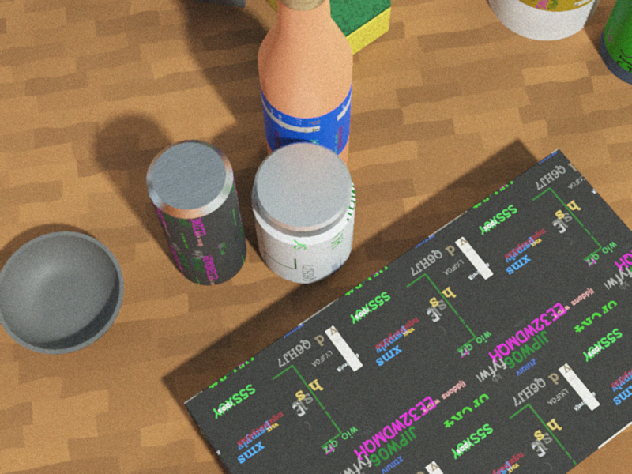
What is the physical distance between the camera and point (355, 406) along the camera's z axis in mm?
678

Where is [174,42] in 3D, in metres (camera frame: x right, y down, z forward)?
(-0.111, -0.153, 0.836)

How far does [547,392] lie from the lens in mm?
681

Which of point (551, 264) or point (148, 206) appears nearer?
point (551, 264)

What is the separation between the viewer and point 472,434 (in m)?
0.67

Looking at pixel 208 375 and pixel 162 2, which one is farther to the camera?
pixel 162 2

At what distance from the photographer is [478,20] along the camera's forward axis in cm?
84.2

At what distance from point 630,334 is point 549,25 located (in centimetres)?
25.7

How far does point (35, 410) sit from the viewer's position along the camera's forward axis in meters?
0.73

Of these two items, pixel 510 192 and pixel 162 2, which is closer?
pixel 510 192

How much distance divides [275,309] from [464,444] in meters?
0.17

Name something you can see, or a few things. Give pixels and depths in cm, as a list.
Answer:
- bowl (60, 292): 75.7 cm

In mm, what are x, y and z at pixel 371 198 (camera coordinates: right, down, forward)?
(41, -28, 787)

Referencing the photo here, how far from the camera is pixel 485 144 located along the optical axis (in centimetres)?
80.2

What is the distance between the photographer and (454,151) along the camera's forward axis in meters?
0.80

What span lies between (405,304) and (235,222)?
0.12m

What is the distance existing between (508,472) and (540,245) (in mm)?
155

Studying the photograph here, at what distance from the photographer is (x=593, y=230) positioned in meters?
0.72
